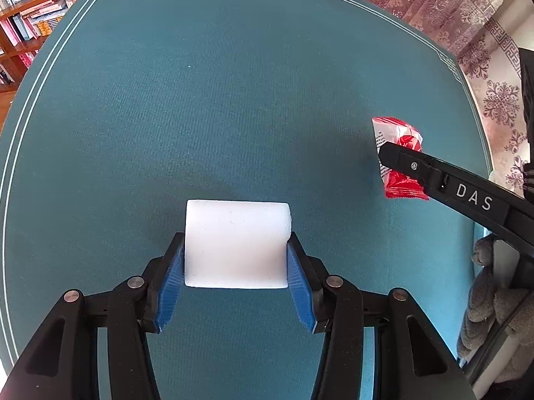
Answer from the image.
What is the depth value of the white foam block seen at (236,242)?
The white foam block seen at (236,242) sits about 10.5 centimeters away.
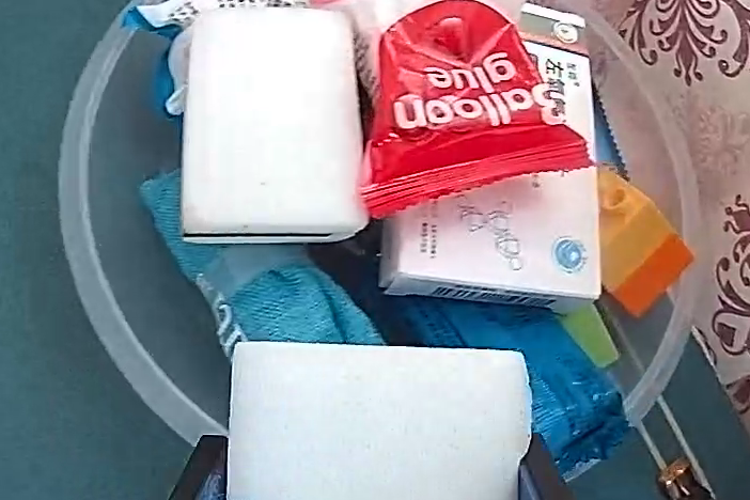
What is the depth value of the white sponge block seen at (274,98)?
The white sponge block seen at (274,98) sits about 16.0 centimeters away.
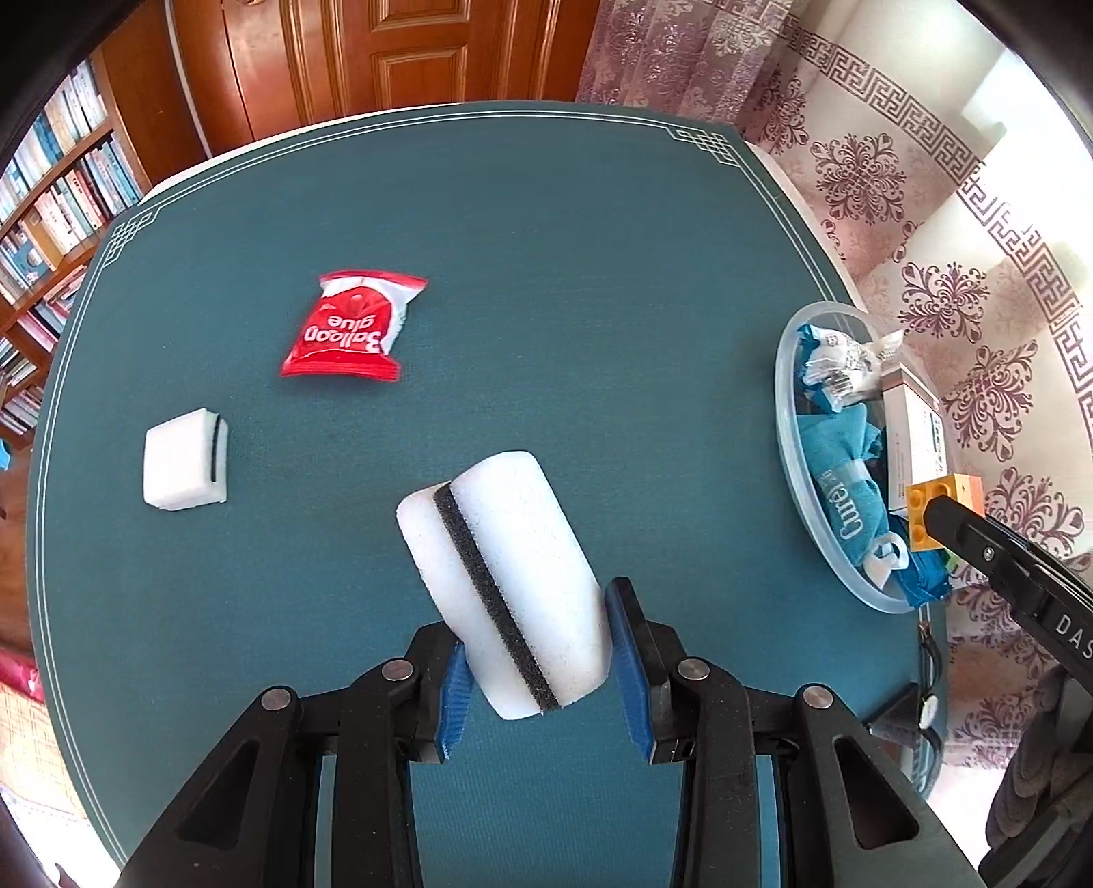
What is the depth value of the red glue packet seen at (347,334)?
The red glue packet seen at (347,334) sits about 18.8 centimeters away.
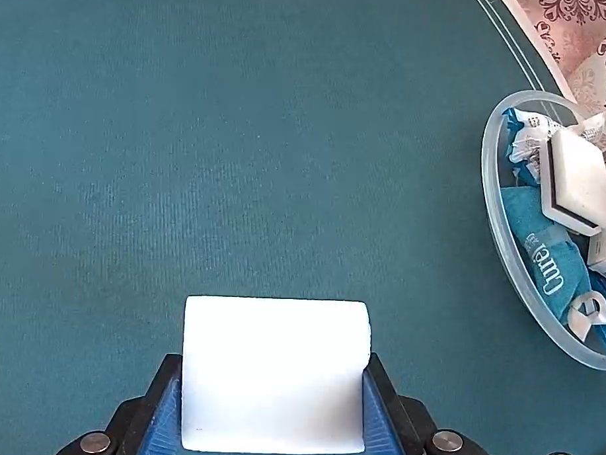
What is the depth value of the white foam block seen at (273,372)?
The white foam block seen at (273,372) sits about 10.5 centimeters away.
